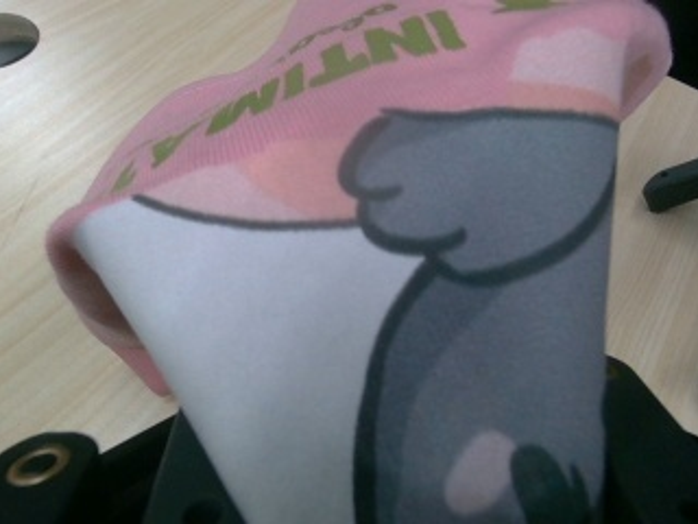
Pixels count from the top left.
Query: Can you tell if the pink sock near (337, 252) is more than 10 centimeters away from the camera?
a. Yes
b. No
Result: b
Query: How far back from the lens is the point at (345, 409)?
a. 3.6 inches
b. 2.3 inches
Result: b
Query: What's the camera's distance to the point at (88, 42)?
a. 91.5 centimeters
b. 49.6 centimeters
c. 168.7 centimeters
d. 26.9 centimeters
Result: d
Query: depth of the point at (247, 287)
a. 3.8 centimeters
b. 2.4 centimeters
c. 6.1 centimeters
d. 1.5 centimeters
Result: c
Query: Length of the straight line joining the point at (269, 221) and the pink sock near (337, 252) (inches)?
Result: 0.4 inches
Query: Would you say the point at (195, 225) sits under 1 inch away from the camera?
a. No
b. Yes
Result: a
